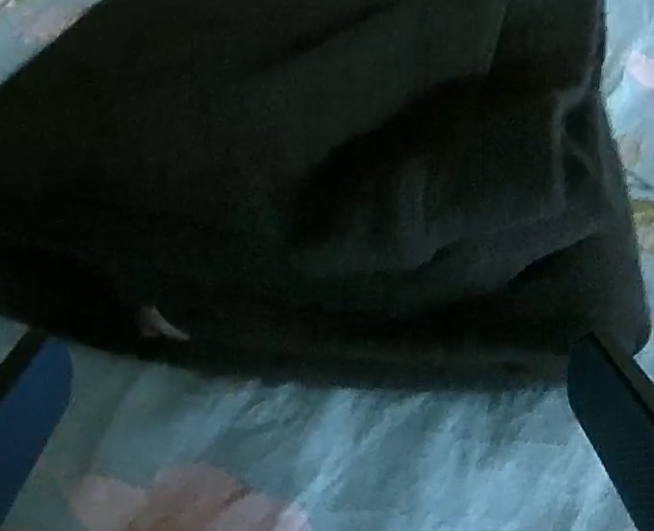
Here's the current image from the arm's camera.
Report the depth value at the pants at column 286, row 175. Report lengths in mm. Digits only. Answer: 158
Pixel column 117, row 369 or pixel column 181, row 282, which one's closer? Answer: pixel column 181, row 282
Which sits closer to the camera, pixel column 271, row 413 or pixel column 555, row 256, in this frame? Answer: pixel column 555, row 256
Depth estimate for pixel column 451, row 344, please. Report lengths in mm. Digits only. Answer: 148
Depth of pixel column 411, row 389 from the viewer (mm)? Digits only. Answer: 163
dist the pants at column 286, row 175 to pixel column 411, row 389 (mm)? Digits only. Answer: 68
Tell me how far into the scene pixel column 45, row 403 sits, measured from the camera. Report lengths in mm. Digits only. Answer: 97
